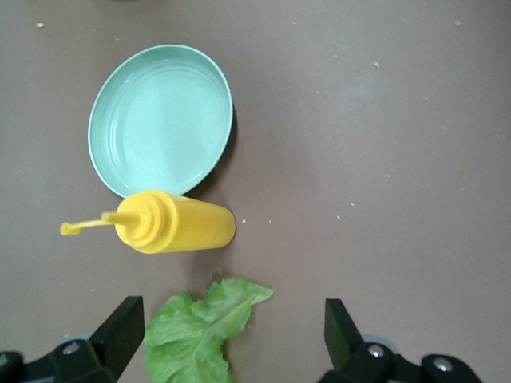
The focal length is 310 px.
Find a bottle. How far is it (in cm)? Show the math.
Pixel: (155, 221)
Edges: (142, 252), (156, 190)
Size in the image = √((156 − 142)² + (252 − 190)²) = 64 px
Physical size ≈ 4.6 cm
Distance from the camera = focal length × physical size / size in the image = 310 × 4.6 / 64 = 22.3 cm
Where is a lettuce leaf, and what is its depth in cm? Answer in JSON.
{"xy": [187, 331], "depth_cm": 33.8}
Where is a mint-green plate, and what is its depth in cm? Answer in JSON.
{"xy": [160, 123], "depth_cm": 39.3}
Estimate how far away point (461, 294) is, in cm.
28.5
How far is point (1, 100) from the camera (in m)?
0.488
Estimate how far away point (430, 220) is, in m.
0.301
